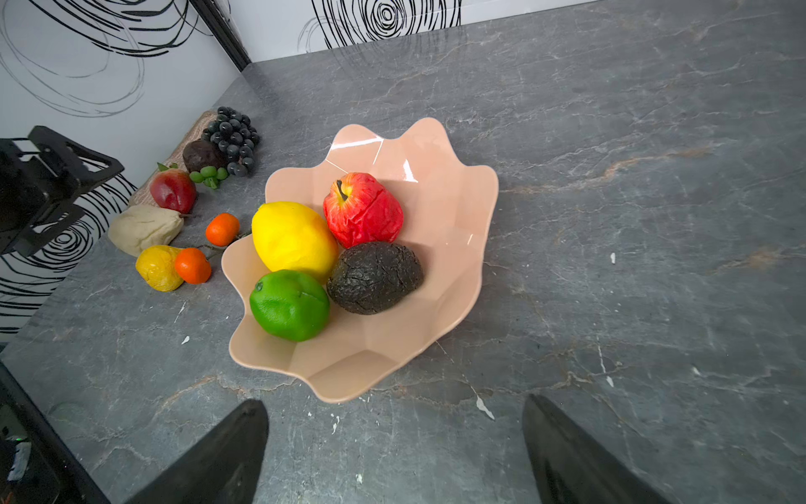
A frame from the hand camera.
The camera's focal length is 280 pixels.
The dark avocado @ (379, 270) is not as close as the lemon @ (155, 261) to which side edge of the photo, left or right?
Left
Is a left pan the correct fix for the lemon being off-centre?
Yes
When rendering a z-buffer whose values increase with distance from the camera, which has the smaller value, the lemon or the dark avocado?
The dark avocado
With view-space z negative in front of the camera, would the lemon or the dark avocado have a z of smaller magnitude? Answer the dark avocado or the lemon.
The dark avocado
